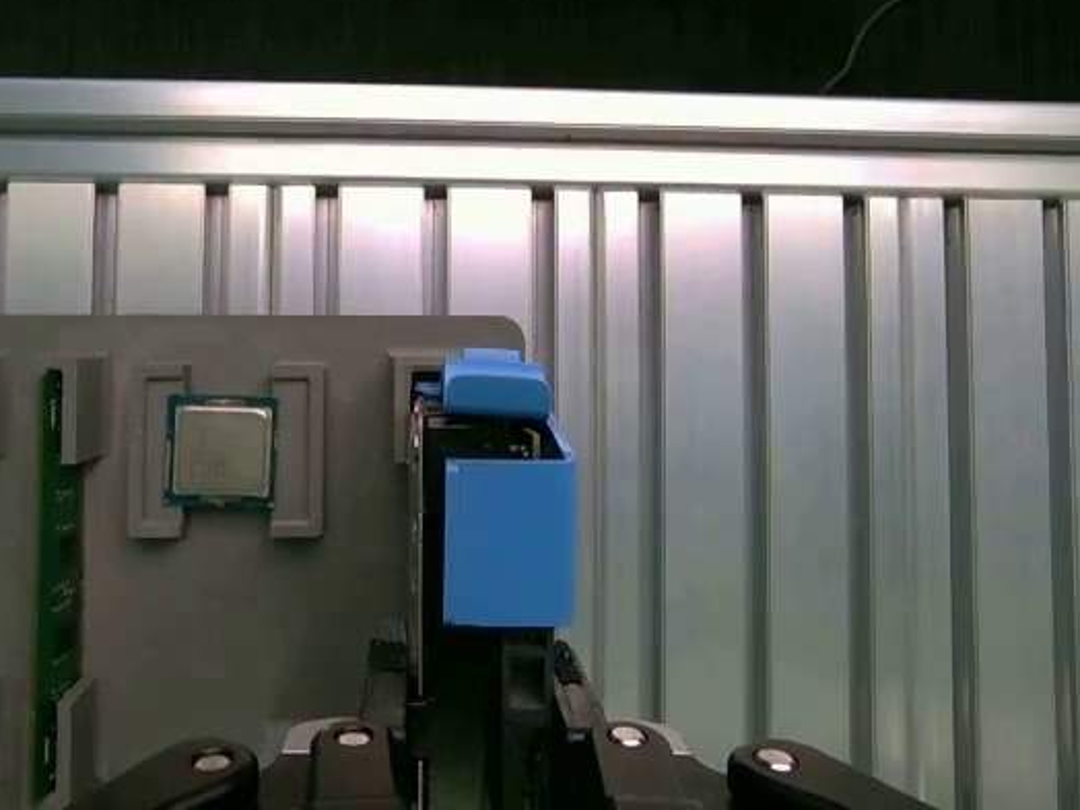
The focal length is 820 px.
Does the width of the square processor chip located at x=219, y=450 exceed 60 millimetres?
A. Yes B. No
B
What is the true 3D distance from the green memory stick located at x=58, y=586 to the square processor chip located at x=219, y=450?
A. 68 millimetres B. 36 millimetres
A
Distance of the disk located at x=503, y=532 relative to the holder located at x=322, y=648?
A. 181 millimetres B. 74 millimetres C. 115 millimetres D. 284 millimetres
A
